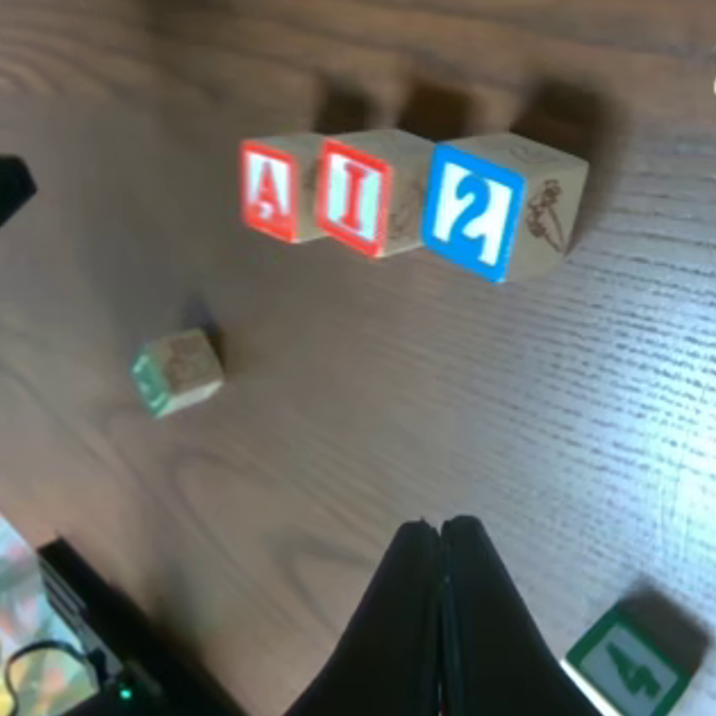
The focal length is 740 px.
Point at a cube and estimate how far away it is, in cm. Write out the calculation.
Position in the image: (373, 162)
Opposite edges: (363, 254), (380, 130)
Size in pixels = √((380 - 363)² + (254 - 130)²) = 125 px
True size ≈ 3.8 cm
Depth = focal length × true size / size in pixels = 740 × 3.8 / 125 = 22.5 cm
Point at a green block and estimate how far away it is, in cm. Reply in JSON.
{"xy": [642, 683], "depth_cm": 21.0}
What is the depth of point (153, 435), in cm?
44.5
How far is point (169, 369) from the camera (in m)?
0.347
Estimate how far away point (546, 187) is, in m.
0.185
